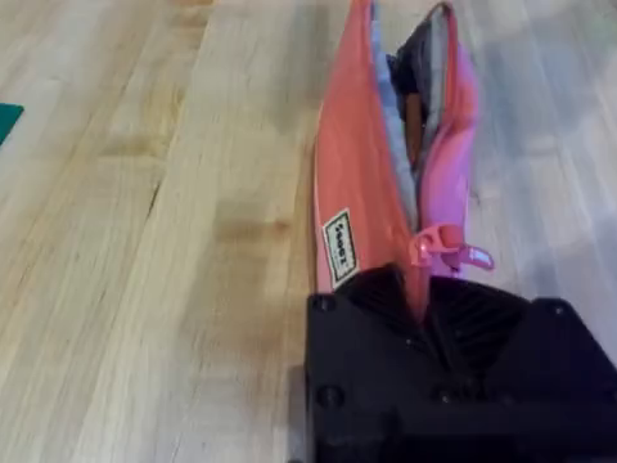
Please report the distance between the lens and the bag at (x=361, y=167). A rough figure will do.
21 cm
is the surface at (x=514, y=383) further away than 7 cm from cam
(yes/no)
yes
How far from the camera would you say the surface at (x=355, y=194) is? A rough figure will do.
21 cm
I'm trying to figure out if the surface at (x=363, y=278) or the surface at (x=277, y=443) is closer to the camera. Which?
the surface at (x=363, y=278)
